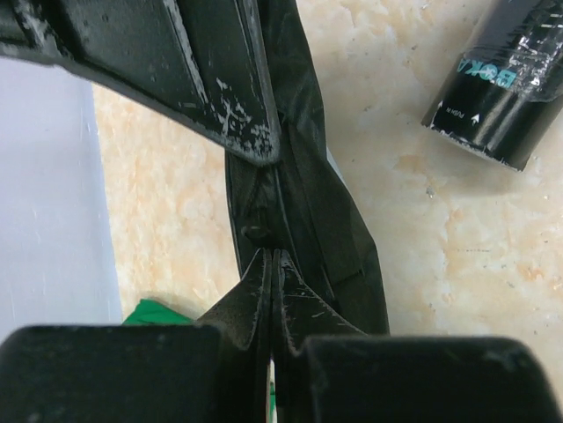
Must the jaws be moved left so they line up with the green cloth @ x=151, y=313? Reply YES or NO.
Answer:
YES
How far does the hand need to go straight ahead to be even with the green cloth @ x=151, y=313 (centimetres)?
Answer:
12.0 cm
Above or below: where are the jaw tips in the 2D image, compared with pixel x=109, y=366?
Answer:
above
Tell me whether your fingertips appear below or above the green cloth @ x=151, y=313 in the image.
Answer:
above
